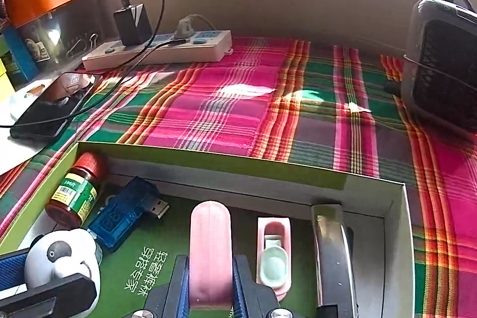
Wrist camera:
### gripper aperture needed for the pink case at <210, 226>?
roughly 1.7 cm

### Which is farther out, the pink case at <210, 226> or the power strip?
the power strip

